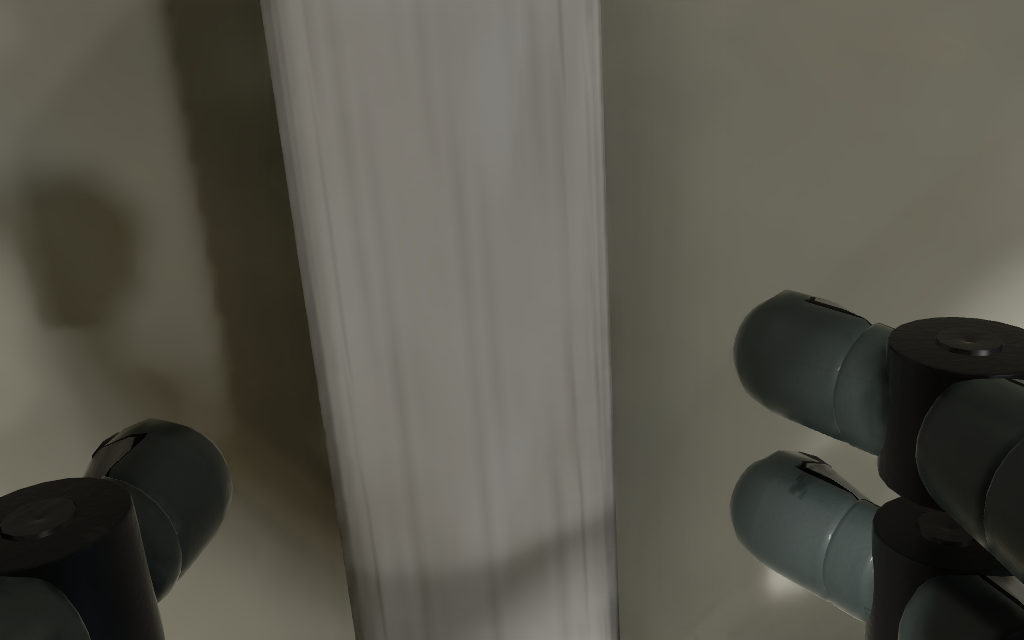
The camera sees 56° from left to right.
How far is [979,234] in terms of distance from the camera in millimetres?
196

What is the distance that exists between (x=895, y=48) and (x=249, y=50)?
0.396ft

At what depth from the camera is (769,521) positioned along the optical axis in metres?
0.123

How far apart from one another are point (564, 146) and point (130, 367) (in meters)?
0.139

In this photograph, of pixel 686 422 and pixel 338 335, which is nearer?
pixel 338 335

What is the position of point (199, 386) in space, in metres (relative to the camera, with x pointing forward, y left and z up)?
(0.200, 0.065, -0.014)

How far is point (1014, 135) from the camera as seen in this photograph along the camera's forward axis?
0.189m

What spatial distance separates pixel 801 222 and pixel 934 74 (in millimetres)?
37

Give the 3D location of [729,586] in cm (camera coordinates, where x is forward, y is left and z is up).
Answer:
(22.4, -5.1, -6.2)

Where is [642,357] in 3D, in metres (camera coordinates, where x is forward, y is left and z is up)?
(0.202, -0.027, -0.008)

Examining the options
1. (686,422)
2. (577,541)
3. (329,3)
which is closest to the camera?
(329,3)

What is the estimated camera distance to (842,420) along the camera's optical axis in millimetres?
108

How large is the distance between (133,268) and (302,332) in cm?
3.5

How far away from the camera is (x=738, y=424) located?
0.686ft

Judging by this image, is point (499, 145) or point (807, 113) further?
point (807, 113)

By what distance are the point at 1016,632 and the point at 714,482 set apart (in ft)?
0.394

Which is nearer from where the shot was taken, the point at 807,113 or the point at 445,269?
the point at 445,269

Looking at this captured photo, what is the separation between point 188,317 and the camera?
0.639 ft

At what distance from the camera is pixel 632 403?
0.676 ft

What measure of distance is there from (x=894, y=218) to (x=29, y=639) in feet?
0.552

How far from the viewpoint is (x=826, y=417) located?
0.363 ft

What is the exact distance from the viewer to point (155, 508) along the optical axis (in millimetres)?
109

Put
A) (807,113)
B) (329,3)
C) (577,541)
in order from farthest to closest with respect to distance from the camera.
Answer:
(807,113), (577,541), (329,3)
